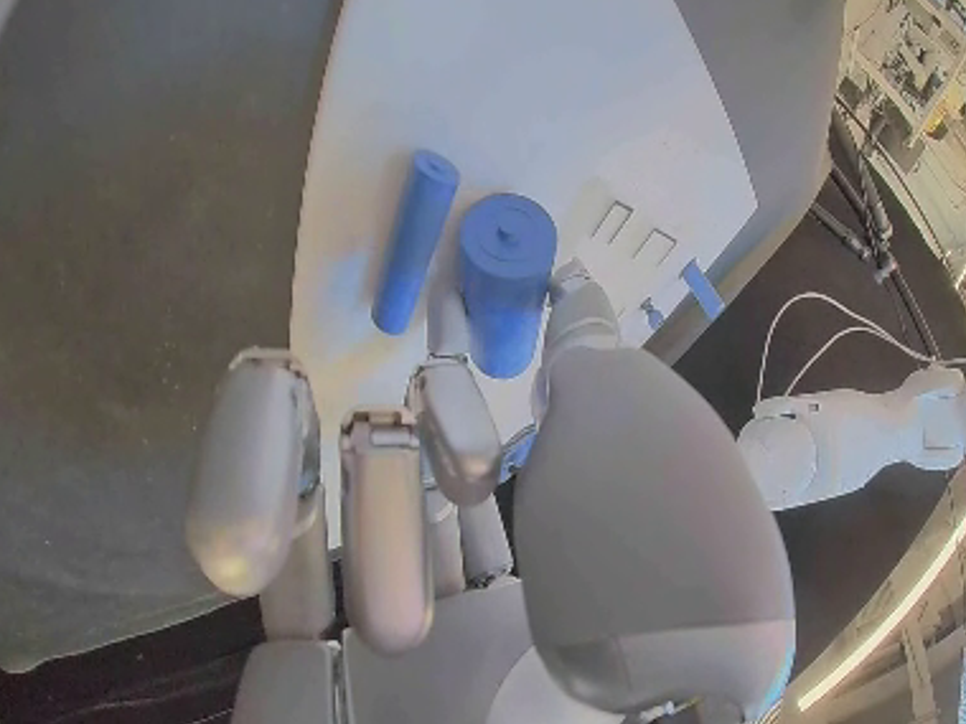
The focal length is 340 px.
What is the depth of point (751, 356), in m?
0.681
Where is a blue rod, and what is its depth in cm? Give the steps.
Pixel: (415, 237)
Edge pixels: (382, 332), (441, 156)
Apparent size = √((441 - 382)² + (332 - 156)²) = 186 px
True size ≈ 5.0 cm
Depth = focal length · true size / apparent size = 340 · 5.0 / 186 = 9.1 cm
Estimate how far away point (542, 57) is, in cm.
8.4
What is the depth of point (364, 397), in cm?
15.5
